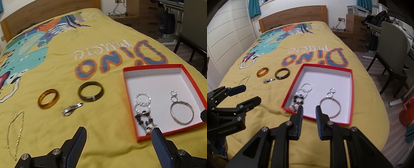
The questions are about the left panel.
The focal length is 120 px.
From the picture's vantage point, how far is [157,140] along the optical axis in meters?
0.09

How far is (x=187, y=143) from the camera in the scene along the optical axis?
17.7 centimetres

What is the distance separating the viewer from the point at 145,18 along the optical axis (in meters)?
1.47

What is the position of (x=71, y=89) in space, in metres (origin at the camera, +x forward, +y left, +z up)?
(0.348, 0.100, -0.014)

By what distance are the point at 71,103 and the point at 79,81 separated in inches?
3.41

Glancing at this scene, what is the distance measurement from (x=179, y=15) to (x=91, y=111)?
6.302ft

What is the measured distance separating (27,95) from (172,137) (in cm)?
47.4

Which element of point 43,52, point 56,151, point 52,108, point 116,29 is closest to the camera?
point 56,151

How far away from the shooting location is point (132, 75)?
346 mm

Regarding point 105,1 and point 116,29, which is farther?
point 105,1

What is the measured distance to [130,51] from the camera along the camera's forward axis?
1.534ft

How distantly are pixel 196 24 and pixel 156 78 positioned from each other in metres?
0.79

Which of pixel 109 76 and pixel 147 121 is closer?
pixel 147 121

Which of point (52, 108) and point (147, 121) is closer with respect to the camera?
point (147, 121)

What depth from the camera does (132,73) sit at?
0.34 meters

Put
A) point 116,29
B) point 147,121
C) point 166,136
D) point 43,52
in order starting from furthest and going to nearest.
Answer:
point 116,29
point 43,52
point 147,121
point 166,136

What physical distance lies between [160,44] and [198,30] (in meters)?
0.51

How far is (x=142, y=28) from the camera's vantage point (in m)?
1.56

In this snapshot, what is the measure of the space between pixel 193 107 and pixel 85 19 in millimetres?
1254

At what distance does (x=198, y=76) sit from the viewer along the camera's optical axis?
1.094ft

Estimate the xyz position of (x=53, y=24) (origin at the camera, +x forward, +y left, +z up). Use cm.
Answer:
(113.4, 60.7, 71.6)

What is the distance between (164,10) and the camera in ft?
4.52

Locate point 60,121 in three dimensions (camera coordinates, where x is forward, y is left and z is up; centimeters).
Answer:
(27.0, 11.4, -9.3)
